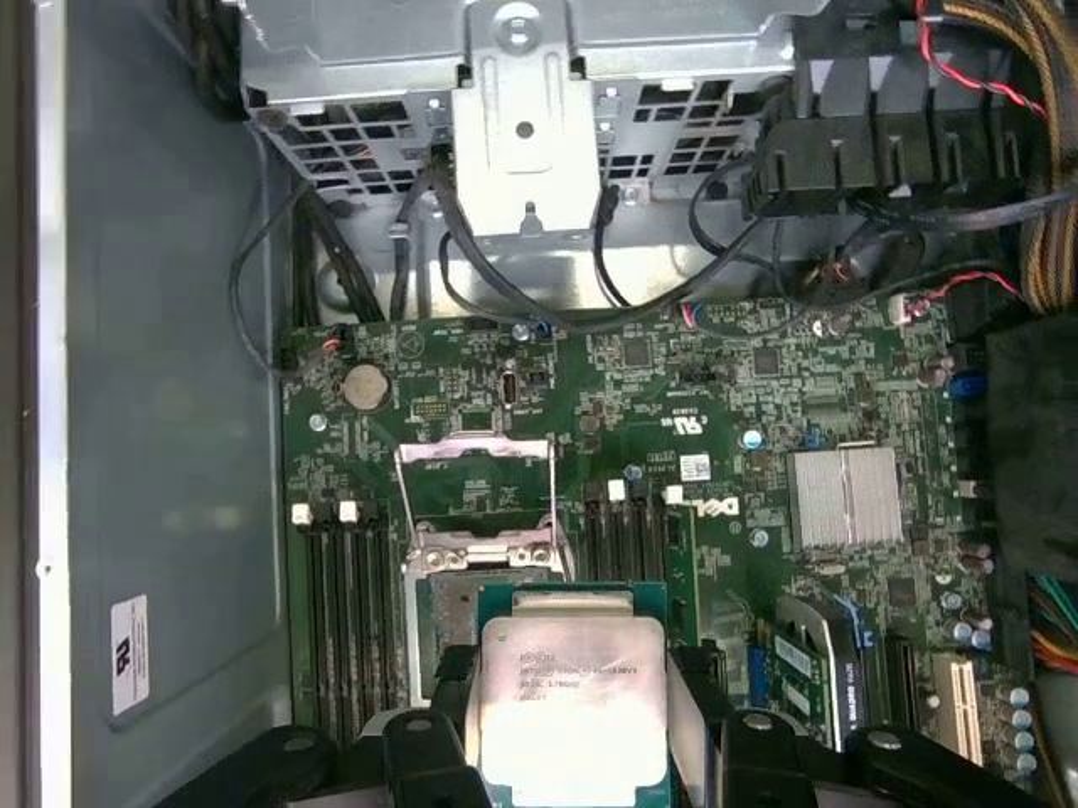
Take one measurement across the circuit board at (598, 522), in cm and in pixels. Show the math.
Physical size ~ 29.6 cm
Endpoints: (292, 509), (968, 538)
Size in pixels = sqrt((968 - 292)**2 + (538 - 509)**2) = 677 px
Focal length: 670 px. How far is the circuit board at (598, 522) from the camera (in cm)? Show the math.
Depth = focal length * physical size / size in pixels = 670 * 29.6 / 677 = 29.3 cm
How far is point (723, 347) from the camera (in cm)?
30.2
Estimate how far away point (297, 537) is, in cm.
29.8
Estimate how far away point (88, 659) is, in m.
0.171
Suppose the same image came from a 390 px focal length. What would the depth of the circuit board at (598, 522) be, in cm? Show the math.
Depth = focal length * physical size / size in pixels = 390 * 29.6 / 677 = 17.1 cm
